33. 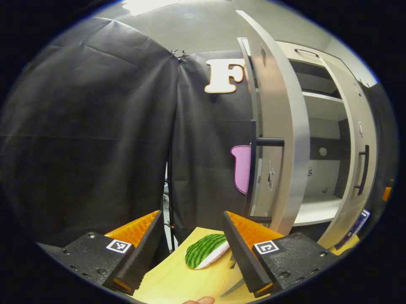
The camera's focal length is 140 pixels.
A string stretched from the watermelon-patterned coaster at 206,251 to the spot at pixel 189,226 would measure 346 mm.
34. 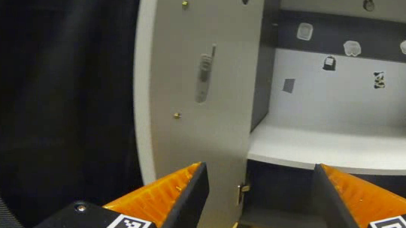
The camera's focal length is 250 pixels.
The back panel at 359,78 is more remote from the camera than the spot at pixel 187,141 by 297 mm.
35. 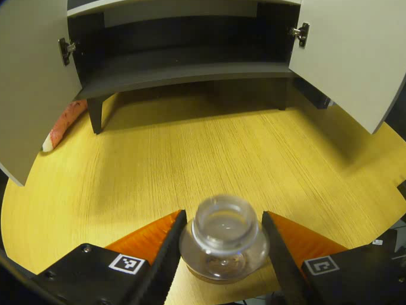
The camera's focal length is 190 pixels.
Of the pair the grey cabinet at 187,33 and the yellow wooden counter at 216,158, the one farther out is the grey cabinet.
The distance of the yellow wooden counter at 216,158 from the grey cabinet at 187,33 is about 428 mm.
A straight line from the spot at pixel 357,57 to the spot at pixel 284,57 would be 206 mm long.
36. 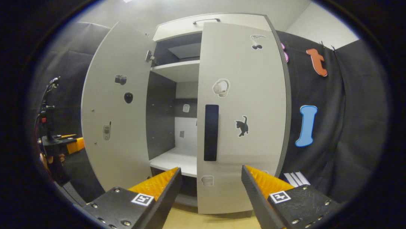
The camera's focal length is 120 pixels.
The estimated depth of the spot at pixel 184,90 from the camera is 696 mm.
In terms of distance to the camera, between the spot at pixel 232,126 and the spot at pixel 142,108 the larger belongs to the spot at pixel 142,108.
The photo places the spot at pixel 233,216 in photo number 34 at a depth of 407 mm.
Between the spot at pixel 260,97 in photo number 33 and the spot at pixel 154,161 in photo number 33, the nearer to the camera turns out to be the spot at pixel 260,97 in photo number 33.
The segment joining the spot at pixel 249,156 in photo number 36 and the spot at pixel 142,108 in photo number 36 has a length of 413 mm.
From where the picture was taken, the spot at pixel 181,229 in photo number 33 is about 730 mm away.
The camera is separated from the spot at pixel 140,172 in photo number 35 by 293 mm.
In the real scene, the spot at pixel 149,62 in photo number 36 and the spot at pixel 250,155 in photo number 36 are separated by 522 mm, point to point.
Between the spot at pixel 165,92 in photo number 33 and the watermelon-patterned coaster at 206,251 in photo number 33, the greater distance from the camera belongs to the spot at pixel 165,92 in photo number 33.
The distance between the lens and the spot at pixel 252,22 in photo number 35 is 439 mm.
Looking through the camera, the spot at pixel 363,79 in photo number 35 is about 162 mm away.
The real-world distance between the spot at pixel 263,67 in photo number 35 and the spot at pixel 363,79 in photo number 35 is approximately 195 mm.
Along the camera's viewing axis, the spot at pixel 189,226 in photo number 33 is 749 mm out.
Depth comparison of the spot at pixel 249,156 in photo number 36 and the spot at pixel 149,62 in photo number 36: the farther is the spot at pixel 149,62 in photo number 36.
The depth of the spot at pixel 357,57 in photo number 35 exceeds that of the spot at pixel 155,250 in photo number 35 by 64 mm.
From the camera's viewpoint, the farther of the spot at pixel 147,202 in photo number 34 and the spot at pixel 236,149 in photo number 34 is the spot at pixel 236,149 in photo number 34.
